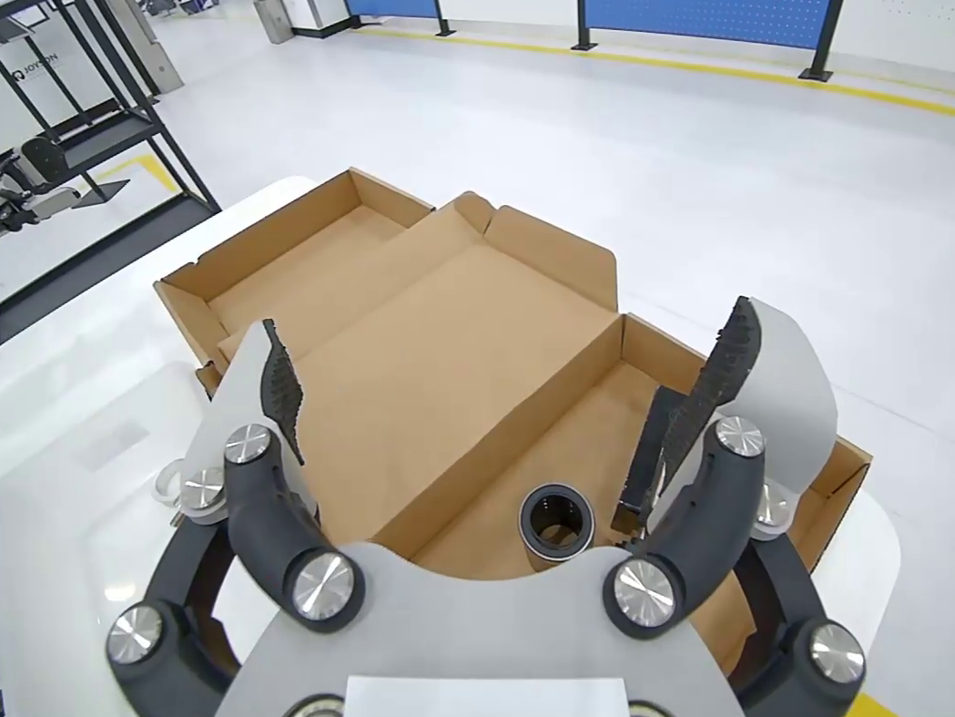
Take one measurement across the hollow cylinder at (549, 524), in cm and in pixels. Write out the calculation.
Physical size: about 4.8 cm
Edge pixels: (522, 538), (589, 505)
Apparent size = sqrt((589 - 522)^2 + (538 - 505)^2) = 75 px
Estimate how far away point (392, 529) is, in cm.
31.7
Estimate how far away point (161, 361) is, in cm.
56.2
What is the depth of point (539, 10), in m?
2.710
